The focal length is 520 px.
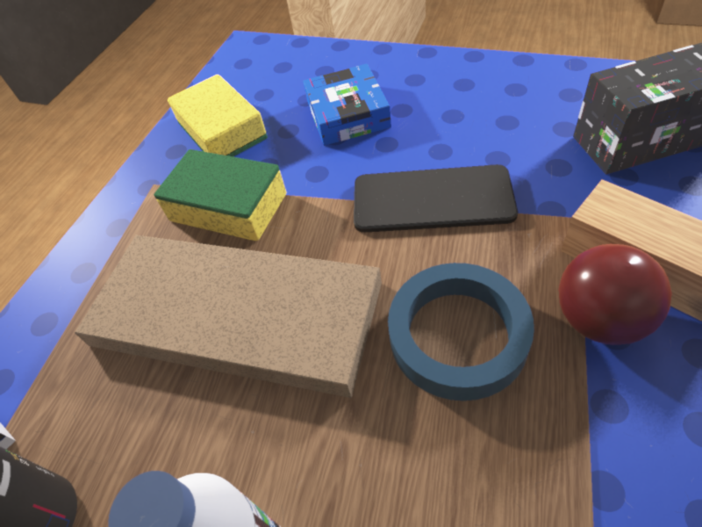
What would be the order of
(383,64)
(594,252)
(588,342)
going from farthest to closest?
(383,64), (588,342), (594,252)

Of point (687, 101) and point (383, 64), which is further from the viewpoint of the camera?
point (383, 64)

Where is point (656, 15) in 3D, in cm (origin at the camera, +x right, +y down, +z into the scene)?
(104.6, -84.8, 177.3)

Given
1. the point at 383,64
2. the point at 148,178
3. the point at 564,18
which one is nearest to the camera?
the point at 148,178

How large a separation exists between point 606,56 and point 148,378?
1766 millimetres

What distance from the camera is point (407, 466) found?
35.1 cm

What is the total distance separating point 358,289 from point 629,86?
0.966 feet

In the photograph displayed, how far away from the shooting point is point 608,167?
481 millimetres

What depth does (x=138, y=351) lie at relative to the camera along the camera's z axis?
42.0cm

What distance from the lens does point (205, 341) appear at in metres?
0.401

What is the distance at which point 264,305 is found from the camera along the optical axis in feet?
1.361

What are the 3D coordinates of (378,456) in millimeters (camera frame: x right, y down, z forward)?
(19, 133, 357)

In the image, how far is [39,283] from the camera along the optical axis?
0.493 meters

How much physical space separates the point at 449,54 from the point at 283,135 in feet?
0.769

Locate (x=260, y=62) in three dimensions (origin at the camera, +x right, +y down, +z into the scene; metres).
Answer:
(-0.119, -0.262, 0.677)

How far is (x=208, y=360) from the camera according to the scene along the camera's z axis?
396mm

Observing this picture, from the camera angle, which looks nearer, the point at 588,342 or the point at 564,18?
the point at 588,342

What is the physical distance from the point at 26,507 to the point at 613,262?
397 millimetres

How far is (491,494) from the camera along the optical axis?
1.097 ft

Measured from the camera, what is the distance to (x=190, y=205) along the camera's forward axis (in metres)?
0.478

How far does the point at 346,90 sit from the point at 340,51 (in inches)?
5.17

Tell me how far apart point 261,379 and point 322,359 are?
0.182 feet
